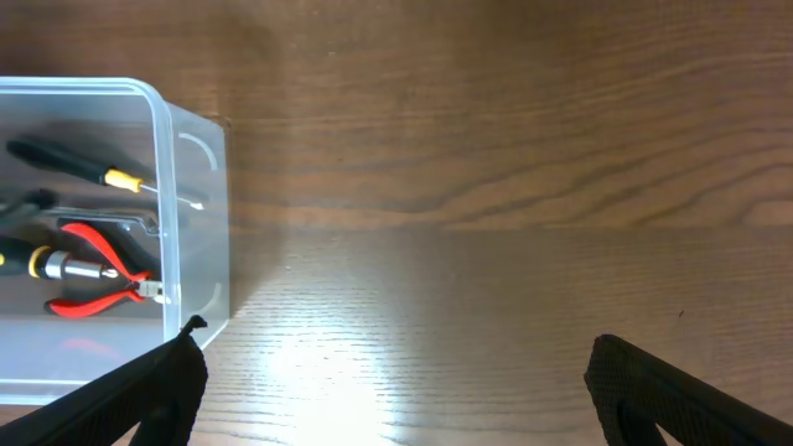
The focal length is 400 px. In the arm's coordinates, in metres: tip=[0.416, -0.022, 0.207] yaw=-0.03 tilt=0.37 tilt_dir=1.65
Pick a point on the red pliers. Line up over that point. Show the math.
Red pliers: pixel (144, 289)
Going straight down, the gripper lands at: (405, 249)
Offset right in the picture ≈ -0.206 m
Offset up in the picture ≈ -0.033 m
Picture right, in the arm's axes = (cos(yaw), sin(yaw)) = (cos(-0.03), sin(-0.03)) = (1.000, -0.030)
Picture up, in the arm's axes = (-sin(yaw), cos(yaw)) = (0.030, 1.000)
Move = offset right · picture right + offset up · picture up = -0.206 · (1.000, -0.030) + (-0.033) · (0.030, 1.000) = (-0.207, -0.027) m
New position = tip + move = (0.416, -0.022) + (-0.207, -0.027) = (0.209, -0.049) m
Distance to move = √((-0.207)² + (-0.027)²) = 0.209 m
Lined up already (within 0.02 m)? 0.209 ≥ 0.02, so no
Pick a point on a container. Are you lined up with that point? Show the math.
Container: pixel (108, 117)
Going straight down, the gripper lands at: (405, 249)
Offset right in the picture ≈ -0.234 m
Offset up in the picture ≈ 0.102 m
Picture right, in the arm's axes = (cos(yaw), sin(yaw)) = (cos(-0.03), sin(-0.03)) = (1.000, -0.030)
Picture up, in the arm's axes = (-sin(yaw), cos(yaw)) = (0.030, 1.000)
Move = offset right · picture right + offset up · picture up = -0.234 · (1.000, -0.030) + 0.102 · (0.030, 1.000) = (-0.231, 0.109) m
New position = tip + move = (0.416, -0.022) + (-0.231, 0.109) = (0.185, 0.087) m
Distance to move = √((-0.231)² + 0.109²) = 0.255 m
Lined up (within 0.02 m)? 0.255 ≥ 0.02, so no
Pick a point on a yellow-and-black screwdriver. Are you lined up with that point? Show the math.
Yellow-and-black screwdriver: pixel (45, 154)
Going straight down, the gripper lands at: (405, 249)
Offset right in the picture ≈ -0.284 m
Offset up in the picture ≈ 0.073 m
Picture right, in the arm's axes = (cos(yaw), sin(yaw)) = (cos(-0.03), sin(-0.03)) = (1.000, -0.030)
Picture up, in the arm's axes = (-sin(yaw), cos(yaw)) = (0.030, 1.000)
Move = offset right · picture right + offset up · picture up = -0.284 · (1.000, -0.030) + 0.073 · (0.030, 1.000) = (-0.282, 0.082) m
New position = tip + move = (0.416, -0.022) + (-0.282, 0.082) = (0.134, 0.060) m
Distance to move = √((-0.282)² + 0.082²) = 0.294 m
Lined up (within 0.02 m)? 0.294 ≥ 0.02, so no
